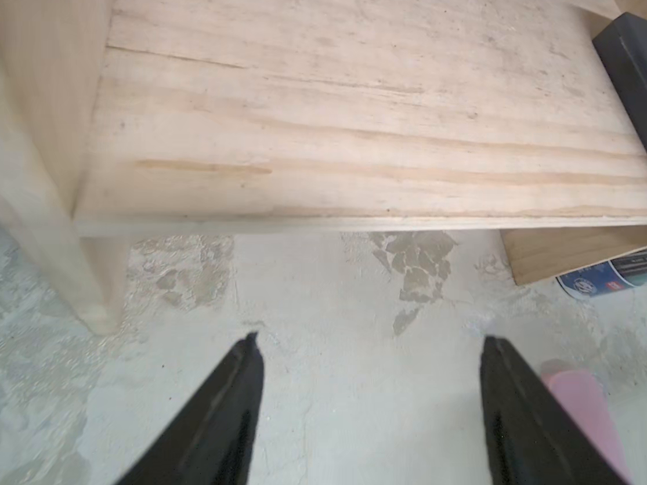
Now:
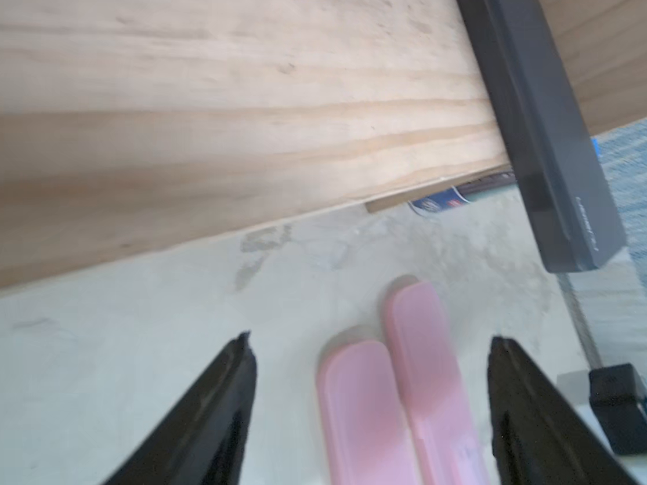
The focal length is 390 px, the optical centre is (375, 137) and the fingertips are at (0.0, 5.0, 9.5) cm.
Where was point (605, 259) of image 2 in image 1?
out of view
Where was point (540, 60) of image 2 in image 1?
out of view
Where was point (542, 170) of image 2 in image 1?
out of view
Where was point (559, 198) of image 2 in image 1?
out of view
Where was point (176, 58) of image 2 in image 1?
[408, 104]
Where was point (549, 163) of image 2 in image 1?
out of view
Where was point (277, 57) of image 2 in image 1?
[466, 107]
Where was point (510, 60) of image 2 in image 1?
out of view
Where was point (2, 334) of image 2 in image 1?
[235, 326]
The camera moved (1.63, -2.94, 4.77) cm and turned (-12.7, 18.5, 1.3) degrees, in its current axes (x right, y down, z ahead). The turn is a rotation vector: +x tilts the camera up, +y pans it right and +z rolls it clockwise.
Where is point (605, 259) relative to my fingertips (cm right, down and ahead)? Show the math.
Match in image 1: out of view, so can't triangulate
Depth by eye ≈ 21.7 cm
Right of the camera ≈ 12.8 cm
Down from the camera ≈ 6.4 cm
Offset = (right, down, depth) − fingertips = (12.8, 6.4, 21.7) − (0.0, 5.0, 9.5) = (12.8, 1.4, 12.2) cm
If I closed now, would that point be between the fingertips? no
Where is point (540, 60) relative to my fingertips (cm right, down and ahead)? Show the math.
Match in image 1: out of view, so can't triangulate
Depth by eye ≈ 24.9 cm
Right of the camera ≈ 10.6 cm
Down from the camera ≈ -4.6 cm
Offset = (right, down, depth) − fingertips = (10.6, -4.6, 24.9) − (0.0, 5.0, 9.5) = (10.6, -9.6, 15.4) cm
If I closed now, would that point be between the fingertips? no
